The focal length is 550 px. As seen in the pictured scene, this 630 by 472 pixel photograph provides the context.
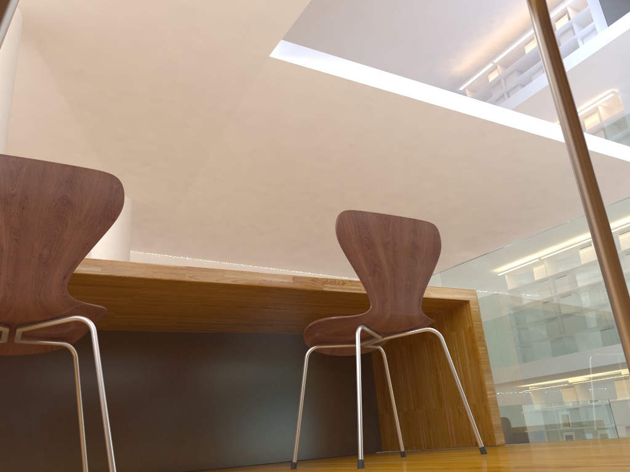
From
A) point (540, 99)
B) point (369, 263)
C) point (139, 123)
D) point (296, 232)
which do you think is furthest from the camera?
point (540, 99)

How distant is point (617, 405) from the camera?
181cm

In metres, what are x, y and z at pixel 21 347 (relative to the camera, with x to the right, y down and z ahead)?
(-0.72, 0.28, 1.35)

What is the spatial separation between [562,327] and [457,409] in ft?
1.79

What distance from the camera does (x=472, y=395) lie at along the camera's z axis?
7.09 ft

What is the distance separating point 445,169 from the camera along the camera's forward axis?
6404 millimetres

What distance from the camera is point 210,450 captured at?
7.32ft

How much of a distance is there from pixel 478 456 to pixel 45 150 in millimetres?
5349

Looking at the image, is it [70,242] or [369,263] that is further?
[369,263]

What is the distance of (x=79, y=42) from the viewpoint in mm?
4200

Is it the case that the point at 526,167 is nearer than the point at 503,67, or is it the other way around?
the point at 526,167

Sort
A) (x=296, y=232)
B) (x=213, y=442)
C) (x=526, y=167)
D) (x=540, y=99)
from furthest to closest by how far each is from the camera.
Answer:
(x=540, y=99) > (x=296, y=232) > (x=526, y=167) > (x=213, y=442)

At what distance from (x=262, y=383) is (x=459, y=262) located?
24.2 ft

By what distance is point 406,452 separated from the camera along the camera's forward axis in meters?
2.23

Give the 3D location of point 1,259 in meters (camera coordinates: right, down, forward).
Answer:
(-0.64, 0.05, 1.11)

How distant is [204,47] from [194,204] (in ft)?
9.21

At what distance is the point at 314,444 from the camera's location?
2.46 metres

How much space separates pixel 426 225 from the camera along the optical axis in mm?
1710

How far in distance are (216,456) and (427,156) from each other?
15.1 ft

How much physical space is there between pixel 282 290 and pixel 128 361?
796 mm

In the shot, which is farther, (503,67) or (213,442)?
(503,67)

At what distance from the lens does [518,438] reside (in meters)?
2.09

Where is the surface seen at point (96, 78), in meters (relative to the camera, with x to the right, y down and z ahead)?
(-1.84, -1.32, 4.60)
